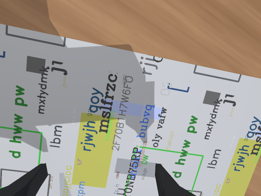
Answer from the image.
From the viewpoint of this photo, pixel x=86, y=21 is 12 centimeters away.
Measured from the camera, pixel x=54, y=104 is 13 centimeters away.
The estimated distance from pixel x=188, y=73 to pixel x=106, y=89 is 7 centimeters.
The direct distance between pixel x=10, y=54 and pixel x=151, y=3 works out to 11 centimeters.
